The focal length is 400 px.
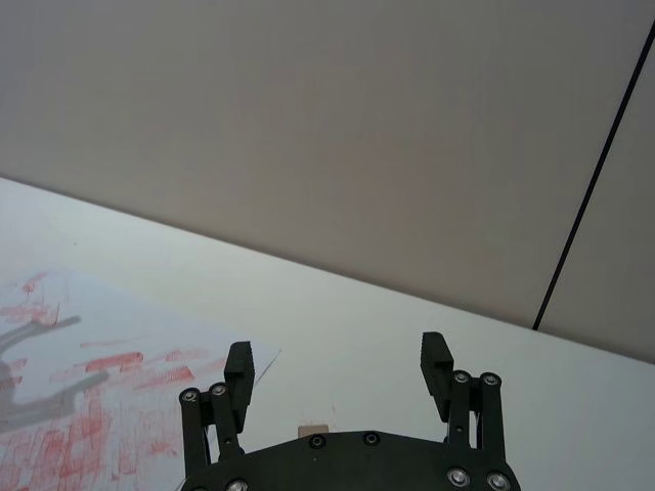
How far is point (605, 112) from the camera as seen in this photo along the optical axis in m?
0.328

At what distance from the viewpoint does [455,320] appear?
399 millimetres

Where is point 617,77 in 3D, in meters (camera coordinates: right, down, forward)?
(0.229, -0.134, 0.317)

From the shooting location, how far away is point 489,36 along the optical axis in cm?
33.5

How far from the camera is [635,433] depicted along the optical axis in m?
0.309

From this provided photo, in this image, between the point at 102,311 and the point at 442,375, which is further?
the point at 102,311

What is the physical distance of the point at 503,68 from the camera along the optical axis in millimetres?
341

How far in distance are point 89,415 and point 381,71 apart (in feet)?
1.209

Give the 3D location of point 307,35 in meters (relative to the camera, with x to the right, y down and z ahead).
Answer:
(-0.021, -0.203, 0.386)

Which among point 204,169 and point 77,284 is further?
point 204,169

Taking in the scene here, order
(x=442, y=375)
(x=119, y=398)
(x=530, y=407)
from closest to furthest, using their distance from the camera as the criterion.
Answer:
(x=442, y=375), (x=119, y=398), (x=530, y=407)

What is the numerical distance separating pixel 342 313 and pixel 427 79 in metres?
0.233

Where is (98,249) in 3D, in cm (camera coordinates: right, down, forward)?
(-26.9, 0.4, 46.5)

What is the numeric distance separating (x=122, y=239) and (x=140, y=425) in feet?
0.904

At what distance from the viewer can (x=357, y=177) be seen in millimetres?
421

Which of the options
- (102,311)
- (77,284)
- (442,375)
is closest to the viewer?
(442,375)

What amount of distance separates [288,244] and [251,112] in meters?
0.156

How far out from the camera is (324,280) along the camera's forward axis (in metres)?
0.439

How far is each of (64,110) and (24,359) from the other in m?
0.360

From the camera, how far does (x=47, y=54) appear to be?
1.650 feet

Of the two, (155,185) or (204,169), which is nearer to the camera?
(204,169)

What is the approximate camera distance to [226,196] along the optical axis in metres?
0.487

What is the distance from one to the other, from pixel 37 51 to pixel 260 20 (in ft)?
1.062
